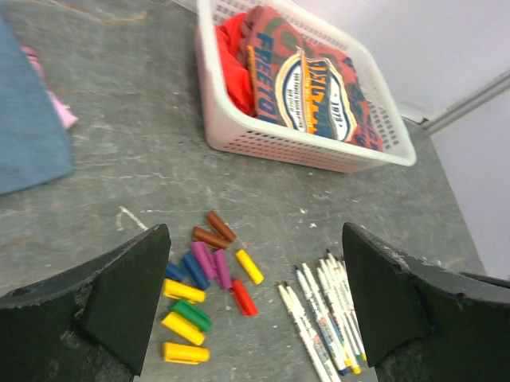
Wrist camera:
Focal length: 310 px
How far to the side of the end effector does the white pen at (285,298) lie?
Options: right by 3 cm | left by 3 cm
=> right by 3 cm
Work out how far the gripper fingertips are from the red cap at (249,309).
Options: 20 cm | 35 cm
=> 20 cm
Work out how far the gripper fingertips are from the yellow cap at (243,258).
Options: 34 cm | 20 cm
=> 20 cm
